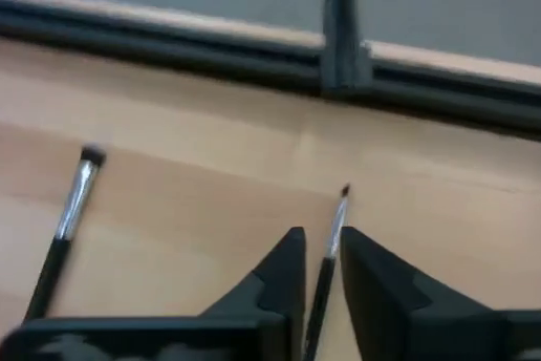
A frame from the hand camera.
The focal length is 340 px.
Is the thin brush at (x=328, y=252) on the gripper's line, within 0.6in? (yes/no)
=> no
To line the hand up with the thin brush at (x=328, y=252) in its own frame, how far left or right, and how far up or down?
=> right by 1cm, down by 3cm
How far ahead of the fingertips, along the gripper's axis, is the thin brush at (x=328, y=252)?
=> around 5cm
